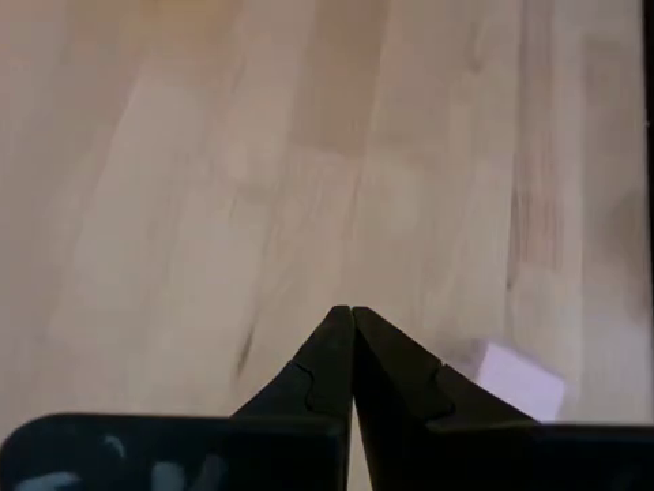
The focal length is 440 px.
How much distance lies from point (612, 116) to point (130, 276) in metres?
0.318

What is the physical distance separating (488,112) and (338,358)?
0.254 m

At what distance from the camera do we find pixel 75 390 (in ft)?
0.641

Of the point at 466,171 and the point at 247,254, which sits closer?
the point at 247,254

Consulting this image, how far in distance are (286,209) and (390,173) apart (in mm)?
65

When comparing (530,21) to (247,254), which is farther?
(530,21)

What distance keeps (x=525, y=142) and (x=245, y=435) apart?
29.3cm

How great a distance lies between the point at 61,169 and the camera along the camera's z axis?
8.79 inches

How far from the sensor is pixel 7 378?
0.627ft

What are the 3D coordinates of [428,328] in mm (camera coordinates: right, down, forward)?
(53, 44, 238)

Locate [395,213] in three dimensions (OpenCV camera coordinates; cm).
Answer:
(3.8, -1.8, 25.3)

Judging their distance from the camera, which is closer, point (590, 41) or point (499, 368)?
point (499, 368)

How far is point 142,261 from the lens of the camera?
218mm

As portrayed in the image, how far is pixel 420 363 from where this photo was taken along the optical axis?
7.4cm

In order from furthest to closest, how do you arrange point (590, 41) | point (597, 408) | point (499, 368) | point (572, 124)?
point (590, 41), point (572, 124), point (597, 408), point (499, 368)

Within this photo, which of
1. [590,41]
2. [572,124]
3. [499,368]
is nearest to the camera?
[499,368]

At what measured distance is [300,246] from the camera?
0.237 meters

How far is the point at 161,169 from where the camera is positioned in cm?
23.4

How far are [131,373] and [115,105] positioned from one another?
0.146 meters

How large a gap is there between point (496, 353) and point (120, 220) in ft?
0.653

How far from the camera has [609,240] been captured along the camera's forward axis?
0.907 feet

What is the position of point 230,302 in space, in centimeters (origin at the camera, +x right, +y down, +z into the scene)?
(-4.9, 2.9, 22.1)

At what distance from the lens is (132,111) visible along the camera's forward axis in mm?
240
